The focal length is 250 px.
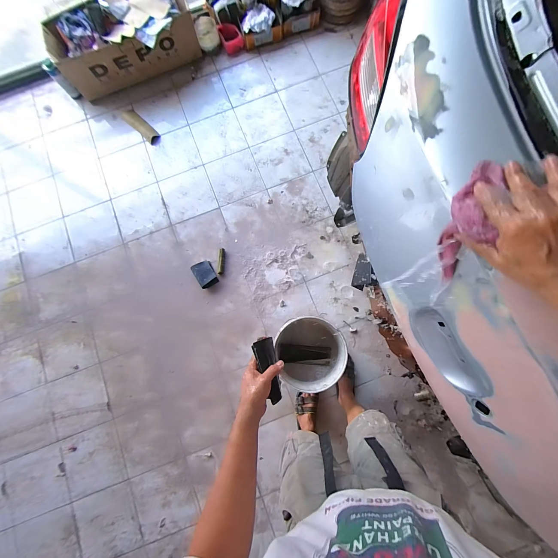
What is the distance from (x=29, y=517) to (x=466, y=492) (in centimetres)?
207.3

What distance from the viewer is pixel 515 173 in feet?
1.100

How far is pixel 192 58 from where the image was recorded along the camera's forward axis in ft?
5.228

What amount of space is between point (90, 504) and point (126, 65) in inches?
93.66

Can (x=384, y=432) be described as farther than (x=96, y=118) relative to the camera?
No

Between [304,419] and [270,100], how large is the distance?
6.062 ft

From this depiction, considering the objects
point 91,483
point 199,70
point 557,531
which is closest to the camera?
point 557,531

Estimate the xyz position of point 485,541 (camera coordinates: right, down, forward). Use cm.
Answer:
(86.9, 110.2, 106.2)

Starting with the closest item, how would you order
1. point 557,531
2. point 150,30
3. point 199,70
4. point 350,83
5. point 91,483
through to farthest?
point 557,531, point 350,83, point 91,483, point 150,30, point 199,70

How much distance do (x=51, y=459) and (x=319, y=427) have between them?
137.0 cm

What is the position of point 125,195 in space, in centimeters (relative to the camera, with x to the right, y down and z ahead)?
(-93.1, -51.0, 153.6)

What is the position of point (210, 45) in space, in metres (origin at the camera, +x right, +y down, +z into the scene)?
(-0.433, -1.467, 1.588)

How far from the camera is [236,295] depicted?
1.393 meters

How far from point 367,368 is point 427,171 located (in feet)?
3.630

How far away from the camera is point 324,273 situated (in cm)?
138.3

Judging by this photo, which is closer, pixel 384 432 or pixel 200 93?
pixel 384 432

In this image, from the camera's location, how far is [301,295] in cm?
137.5

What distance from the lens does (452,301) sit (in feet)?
1.470

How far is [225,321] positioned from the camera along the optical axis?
1374 millimetres

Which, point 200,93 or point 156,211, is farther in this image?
point 200,93

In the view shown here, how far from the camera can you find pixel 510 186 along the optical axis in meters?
0.336

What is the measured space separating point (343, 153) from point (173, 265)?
1037 millimetres

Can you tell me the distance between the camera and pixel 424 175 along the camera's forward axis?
435 mm
